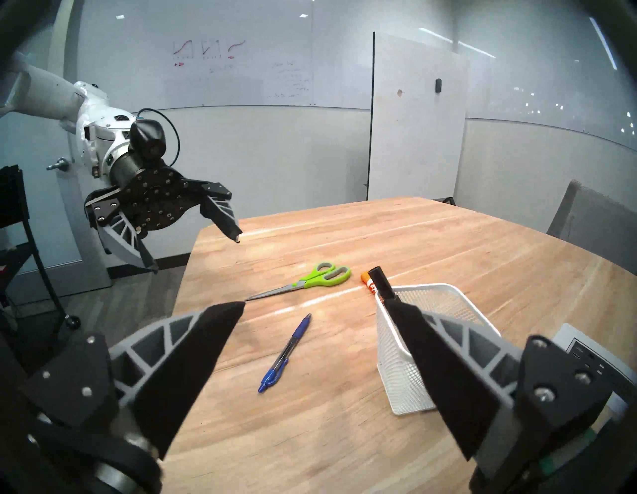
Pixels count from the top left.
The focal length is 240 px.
The estimated depth of the blue pen located at (286, 351) from the camera is 0.31 meters.
In this image, the depth of the spot at (95, 329) is roughly 1.26 meters.
The green-handled scissors located at (309, 281) is at a depth of 0.45 meters.
When the spot at (262, 433) and the spot at (270, 55) are compared by distance to the camera, the closer is the spot at (262, 433).
The camera sees the spot at (400, 295) at a depth of 0.26 meters.
